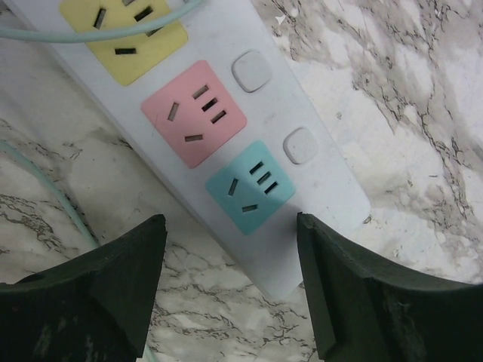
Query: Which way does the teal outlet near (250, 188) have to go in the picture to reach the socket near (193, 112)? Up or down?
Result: Up.
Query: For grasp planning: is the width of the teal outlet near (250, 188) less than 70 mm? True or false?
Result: True.
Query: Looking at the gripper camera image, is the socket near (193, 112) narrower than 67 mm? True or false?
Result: True.
